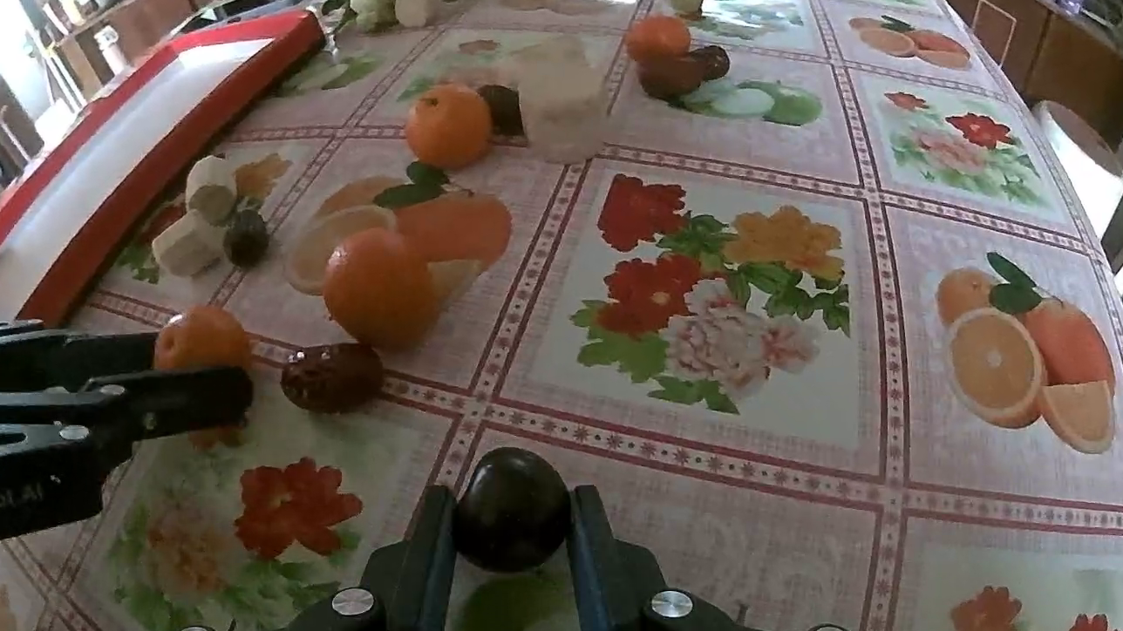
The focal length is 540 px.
Prompt: Which side of the image should the dark brown fruit at pixel (327, 377) move toward to become horizontally centred?
A. left
B. right
Response: B

Prompt: In terms of width, is the dark brown fruit at pixel (327, 377) smaller than 2 inches?
A. No
B. Yes
Response: B

Prompt: Left or right: which way does the dark round fruit at pixel (511, 523) travel to reach the dark brown fruit at pixel (327, 377) in this shot?
A. left
B. right
Response: A

Prompt: So to get the orange at pixel (448, 122) to the dark round fruit at pixel (511, 523), are we moving it closer to the camera or farther from the camera?
A. closer
B. farther
Response: A

Prompt: In the wrist camera's frame, what's the left/right, up/down and forward/back translation from the dark brown fruit at pixel (327, 377) to the orange at pixel (448, 122)?
A. 1.2 inches to the left, 3.8 inches up, 1.7 inches forward
B. 1.2 inches to the left, 3.8 inches down, 1.7 inches forward
C. 1.2 inches to the right, 3.8 inches down, 1.7 inches forward
D. 1.2 inches to the right, 3.8 inches up, 1.7 inches forward
Response: D

Prompt: Ignoring left and right, is the dark brown fruit at pixel (327, 377) up or down from the dark round fruit at pixel (511, 523) in the picture?
A. up
B. down
Response: A

